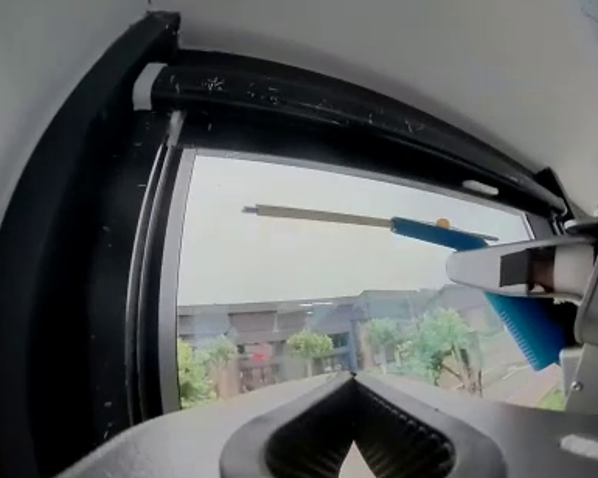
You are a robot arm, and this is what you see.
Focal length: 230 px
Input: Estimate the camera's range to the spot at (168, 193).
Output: 7.1 in
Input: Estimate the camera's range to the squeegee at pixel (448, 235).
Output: 6.6 in
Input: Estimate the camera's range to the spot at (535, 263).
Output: 3.4 in
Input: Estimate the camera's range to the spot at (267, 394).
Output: 3.2 in
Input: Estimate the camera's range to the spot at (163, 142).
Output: 6.8 in
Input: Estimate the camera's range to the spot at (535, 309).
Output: 3.7 in
